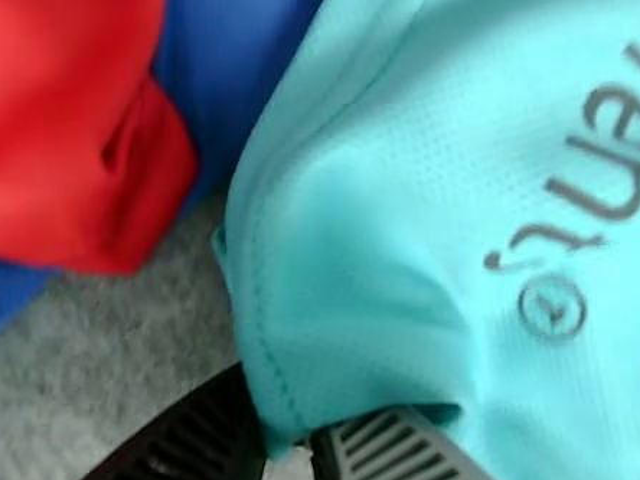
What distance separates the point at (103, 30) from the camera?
about 11.5 centimetres
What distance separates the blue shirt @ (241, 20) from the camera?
about 13.3 centimetres
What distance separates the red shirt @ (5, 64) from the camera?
about 10.9 centimetres
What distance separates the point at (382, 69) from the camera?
about 12.4 centimetres
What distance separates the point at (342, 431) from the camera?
about 10.3 centimetres
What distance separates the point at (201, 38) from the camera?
about 13.2 centimetres
